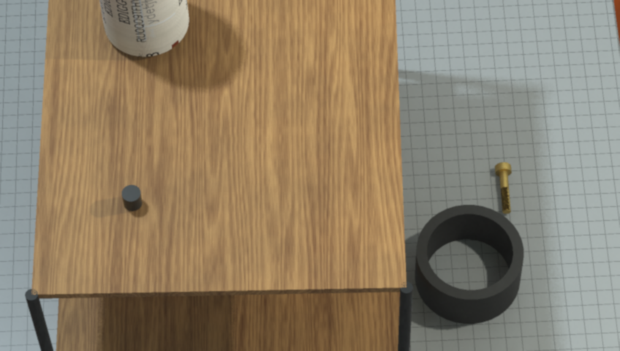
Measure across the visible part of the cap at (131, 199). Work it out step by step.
Physical span ≈ 2.0 cm
Edges: (129, 185), (134, 211)
Apparent span = √((134 − 129)² + (211 − 185)²) = 26 px
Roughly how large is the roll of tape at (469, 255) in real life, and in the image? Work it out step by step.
Physical span ≈ 10.5 cm
Edges: (469, 205), (469, 323)
Apparent span = 323 − 205 = 118 px
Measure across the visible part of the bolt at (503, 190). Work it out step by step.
Physical span ≈ 4.9 cm
Edges: (503, 162), (503, 213)
Apparent span = 213 − 162 = 51 px
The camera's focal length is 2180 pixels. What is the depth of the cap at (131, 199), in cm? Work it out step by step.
Depth = focal length × physical span ÷ apparent span = 2180 × 2.0 ÷ 26 = 167.7 cm
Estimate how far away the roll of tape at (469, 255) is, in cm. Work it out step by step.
Depth = focal length × physical span ÷ apparent span = 2180 × 10.5 ÷ 118 = 194.0 cm
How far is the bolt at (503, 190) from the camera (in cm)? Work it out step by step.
Depth = focal length × physical span ÷ apparent span = 2180 × 4.9 ÷ 51 = 209.5 cm
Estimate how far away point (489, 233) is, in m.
1.96
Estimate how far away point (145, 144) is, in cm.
169.0
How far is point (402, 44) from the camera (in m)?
2.09
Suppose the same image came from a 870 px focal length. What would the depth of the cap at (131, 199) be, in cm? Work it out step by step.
Depth = focal length × physical span ÷ apparent span = 870 × 2.0 ÷ 26 = 66.9 cm
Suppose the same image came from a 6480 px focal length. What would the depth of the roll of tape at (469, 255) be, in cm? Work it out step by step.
Depth = focal length × physical span ÷ apparent span = 6480 × 10.5 ÷ 118 = 576.6 cm
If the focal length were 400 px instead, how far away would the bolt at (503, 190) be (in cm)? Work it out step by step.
Depth = focal length × physical span ÷ apparent span = 400 × 4.9 ÷ 51 = 38.4 cm
